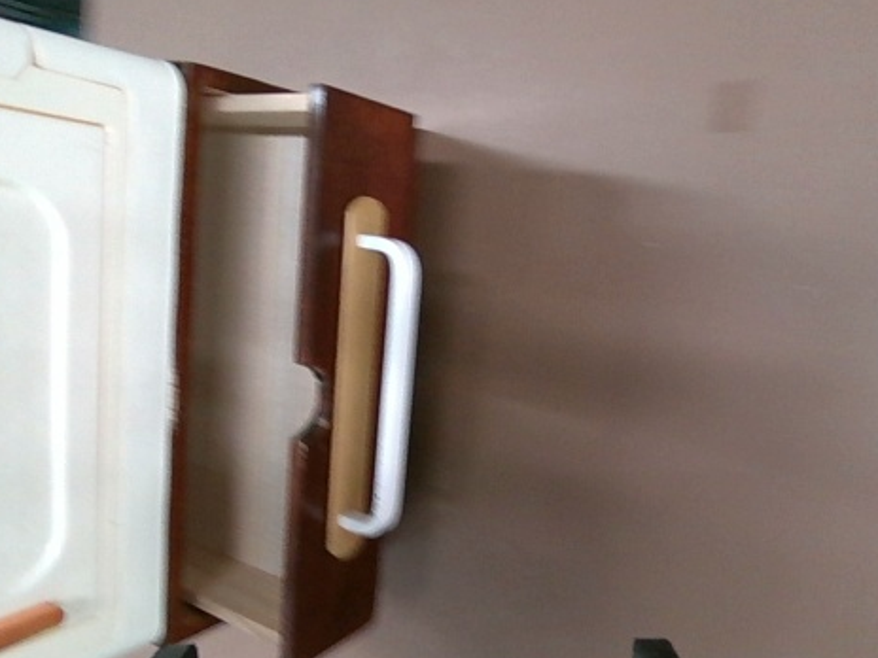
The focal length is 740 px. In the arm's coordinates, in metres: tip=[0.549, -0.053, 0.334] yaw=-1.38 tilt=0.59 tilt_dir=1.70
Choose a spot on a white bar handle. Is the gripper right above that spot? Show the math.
White bar handle: pixel (394, 386)
Where the gripper would land: (746, 407)
Error right in the image ≈ -0.157 m
Error up in the image ≈ 0.018 m
Image right, in the arm's axes = (cos(yaw), sin(yaw)) = (cos(-1.38), sin(-1.38)) = (0.190, -0.982)
Image up, in the arm's axes = (-sin(yaw), cos(yaw)) = (0.982, 0.190)
Move = error right · image right + error up · image up = -0.157 · (0.190, -0.982) + 0.018 · (0.982, 0.190) = (-0.012, 0.158) m
New position = tip + move = (0.549, -0.053) + (-0.012, 0.158) = (0.537, 0.105) m
Distance to move = √((-0.012)² + 0.158²) = 0.158 m
Lined up (within 0.02 m)? 0.158 ≥ 0.02, so no
